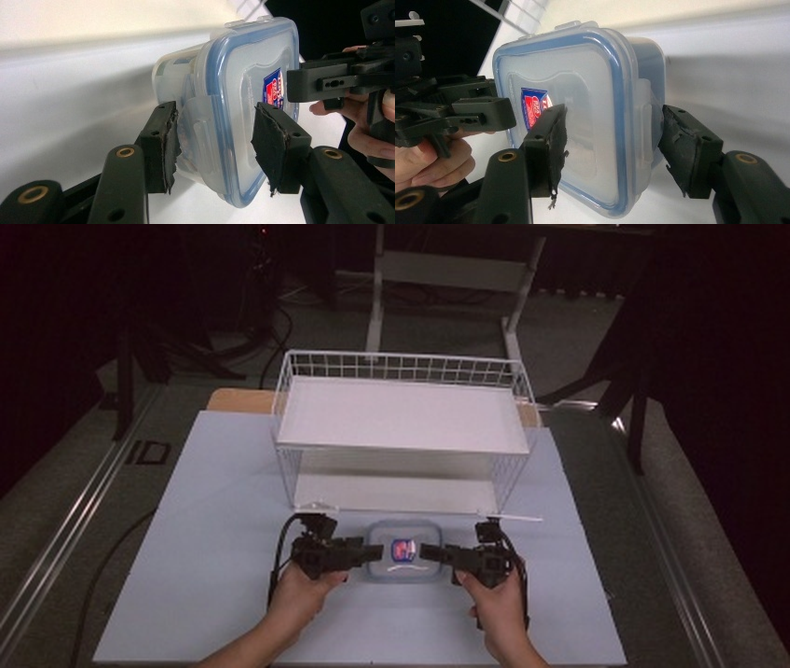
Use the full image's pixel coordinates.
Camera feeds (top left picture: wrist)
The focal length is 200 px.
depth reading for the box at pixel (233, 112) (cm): 9.7
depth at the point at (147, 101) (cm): 17.2
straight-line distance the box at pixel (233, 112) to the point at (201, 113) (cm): 1.7
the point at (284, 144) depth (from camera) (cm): 7.2
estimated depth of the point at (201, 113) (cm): 9.1
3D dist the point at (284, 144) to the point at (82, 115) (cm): 12.9
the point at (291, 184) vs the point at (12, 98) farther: point at (12, 98)
